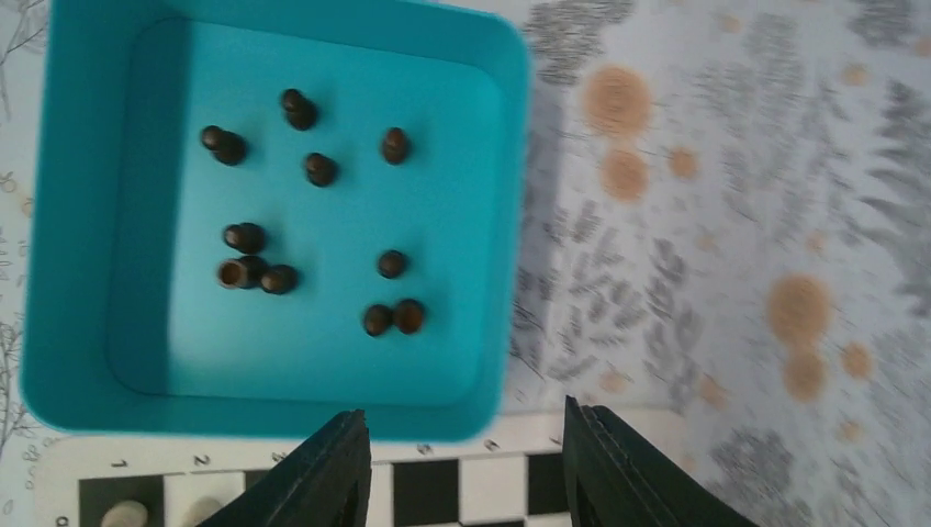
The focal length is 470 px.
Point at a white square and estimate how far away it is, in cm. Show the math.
Position in the image: (493, 477)
Endpoints: (459, 491), (525, 487)
Span in pixels = sqrt((525 - 459)^2 + (491 - 487)^2) = 66 px
Actual span: about 3.7 cm
Depth = focal length * actual span / span in pixels = 470 * 3.7 / 66 = 26.3 cm
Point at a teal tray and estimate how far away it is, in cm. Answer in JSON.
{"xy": [166, 354], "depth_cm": 22.8}
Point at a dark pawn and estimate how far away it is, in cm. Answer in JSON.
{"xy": [221, 142], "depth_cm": 20.9}
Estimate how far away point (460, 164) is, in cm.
25.0
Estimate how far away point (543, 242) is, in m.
0.26
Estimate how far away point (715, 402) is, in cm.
28.1
